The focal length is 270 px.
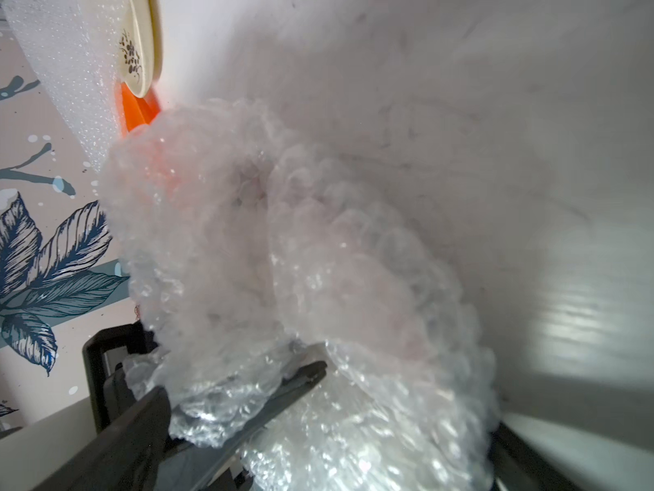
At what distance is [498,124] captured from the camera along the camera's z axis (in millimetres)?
63

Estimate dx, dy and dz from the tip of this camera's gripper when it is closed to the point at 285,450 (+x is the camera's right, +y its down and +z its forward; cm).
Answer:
(-1.1, 3.2, 2.3)

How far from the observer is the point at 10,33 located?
47.7 centimetres

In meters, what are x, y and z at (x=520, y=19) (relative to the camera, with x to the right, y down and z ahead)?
(0.037, -0.041, 0.056)

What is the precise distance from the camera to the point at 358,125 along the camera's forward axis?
0.295 ft

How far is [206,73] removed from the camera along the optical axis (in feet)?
0.52

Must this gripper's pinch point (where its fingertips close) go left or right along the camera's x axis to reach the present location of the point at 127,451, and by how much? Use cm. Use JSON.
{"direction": "left", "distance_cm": 4.7}

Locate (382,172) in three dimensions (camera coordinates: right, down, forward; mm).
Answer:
(17, -22, 89)

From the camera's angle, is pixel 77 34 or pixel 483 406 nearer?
pixel 483 406

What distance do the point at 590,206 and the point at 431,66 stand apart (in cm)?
4.4

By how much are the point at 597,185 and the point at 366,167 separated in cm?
5.5

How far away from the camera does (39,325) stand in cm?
50.6

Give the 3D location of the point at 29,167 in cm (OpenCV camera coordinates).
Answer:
(-59.1, -14.3, 49.7)

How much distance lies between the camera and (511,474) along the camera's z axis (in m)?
0.07

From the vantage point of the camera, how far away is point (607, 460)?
0.231ft

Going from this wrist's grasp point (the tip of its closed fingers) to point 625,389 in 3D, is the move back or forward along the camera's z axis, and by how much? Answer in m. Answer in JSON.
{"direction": "back", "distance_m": 0.032}

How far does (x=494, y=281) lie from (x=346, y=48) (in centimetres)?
7.6

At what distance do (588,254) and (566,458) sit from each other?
5.4cm

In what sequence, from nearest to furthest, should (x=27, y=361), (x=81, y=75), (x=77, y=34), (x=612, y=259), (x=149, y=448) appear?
(x=612, y=259) → (x=149, y=448) → (x=77, y=34) → (x=81, y=75) → (x=27, y=361)

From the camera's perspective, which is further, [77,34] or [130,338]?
[77,34]

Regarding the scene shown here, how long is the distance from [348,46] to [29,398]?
79.6cm

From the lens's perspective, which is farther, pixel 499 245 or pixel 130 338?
pixel 130 338

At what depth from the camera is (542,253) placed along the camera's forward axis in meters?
0.07

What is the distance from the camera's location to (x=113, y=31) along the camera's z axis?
229 millimetres

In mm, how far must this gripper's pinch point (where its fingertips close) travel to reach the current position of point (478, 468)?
50

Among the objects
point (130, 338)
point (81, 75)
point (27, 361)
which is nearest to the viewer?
point (130, 338)
